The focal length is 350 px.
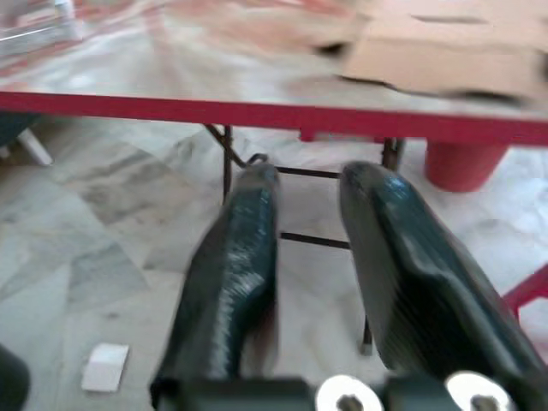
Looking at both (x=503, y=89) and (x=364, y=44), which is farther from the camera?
(x=364, y=44)

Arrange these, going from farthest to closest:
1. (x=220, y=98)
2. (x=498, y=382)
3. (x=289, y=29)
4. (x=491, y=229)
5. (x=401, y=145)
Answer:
(x=491, y=229) → (x=401, y=145) → (x=289, y=29) → (x=220, y=98) → (x=498, y=382)

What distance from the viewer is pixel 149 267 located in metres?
1.025

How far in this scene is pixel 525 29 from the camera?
0.216 m

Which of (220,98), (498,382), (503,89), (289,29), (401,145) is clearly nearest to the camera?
(498,382)

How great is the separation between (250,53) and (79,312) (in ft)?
3.107

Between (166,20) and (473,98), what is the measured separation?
285 mm

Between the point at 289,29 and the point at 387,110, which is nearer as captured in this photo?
the point at 387,110

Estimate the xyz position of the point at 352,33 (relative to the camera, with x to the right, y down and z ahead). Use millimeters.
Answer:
(59, -127, 261)

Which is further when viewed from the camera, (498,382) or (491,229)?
(491,229)

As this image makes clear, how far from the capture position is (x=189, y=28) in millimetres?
317

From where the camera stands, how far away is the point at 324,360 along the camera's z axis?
80.4 centimetres

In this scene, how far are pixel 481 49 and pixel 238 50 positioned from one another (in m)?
0.167

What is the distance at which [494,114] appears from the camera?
186mm

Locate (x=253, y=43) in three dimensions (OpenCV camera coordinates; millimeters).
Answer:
(-16, -127, 278)

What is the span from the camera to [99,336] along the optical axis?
894mm

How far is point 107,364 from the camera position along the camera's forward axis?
83.6 centimetres

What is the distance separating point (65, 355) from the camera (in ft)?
2.858

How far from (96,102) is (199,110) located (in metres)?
0.083

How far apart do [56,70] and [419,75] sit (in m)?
0.275

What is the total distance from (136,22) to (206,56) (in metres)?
0.130

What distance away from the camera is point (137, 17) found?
1.164 ft

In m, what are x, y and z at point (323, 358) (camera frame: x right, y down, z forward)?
(0.114, 0.362, 0.807)
